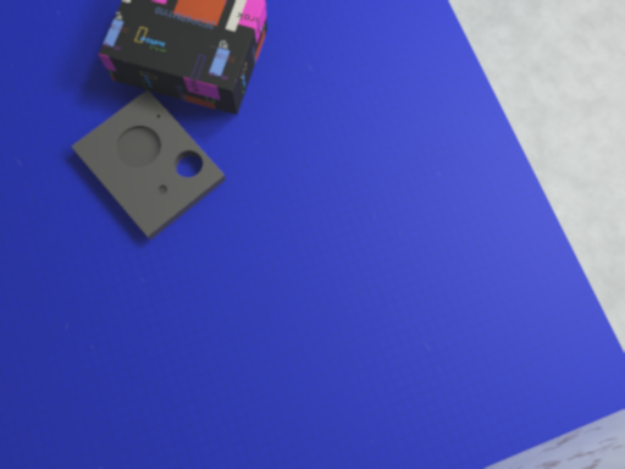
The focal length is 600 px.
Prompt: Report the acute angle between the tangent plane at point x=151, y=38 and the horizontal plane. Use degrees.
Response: 0°.

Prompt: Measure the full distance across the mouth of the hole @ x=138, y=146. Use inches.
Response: 2.1 inches.

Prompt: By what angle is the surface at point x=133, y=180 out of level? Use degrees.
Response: 0°.

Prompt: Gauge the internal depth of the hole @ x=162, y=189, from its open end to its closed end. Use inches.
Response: 0.2 inches.

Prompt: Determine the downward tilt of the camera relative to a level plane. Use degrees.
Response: 75°.

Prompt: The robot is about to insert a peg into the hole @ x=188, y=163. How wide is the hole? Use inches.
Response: 1.4 inches.

